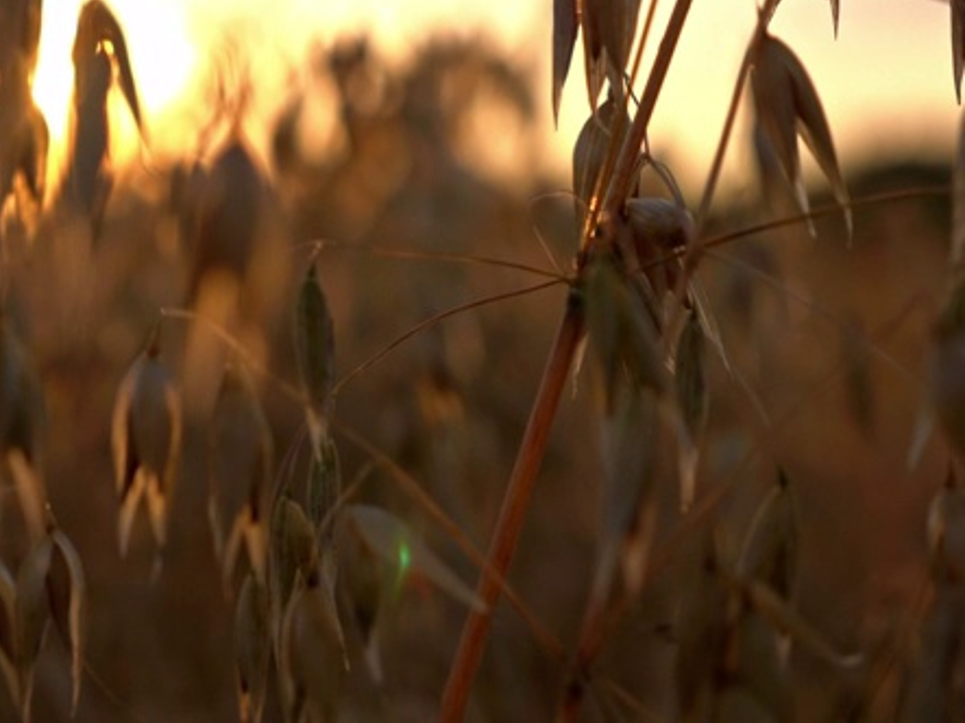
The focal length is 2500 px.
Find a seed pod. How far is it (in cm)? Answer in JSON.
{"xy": [147, 443], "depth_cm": 25.3}
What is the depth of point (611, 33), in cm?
22.8
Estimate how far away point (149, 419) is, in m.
0.254
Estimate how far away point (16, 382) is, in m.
0.243
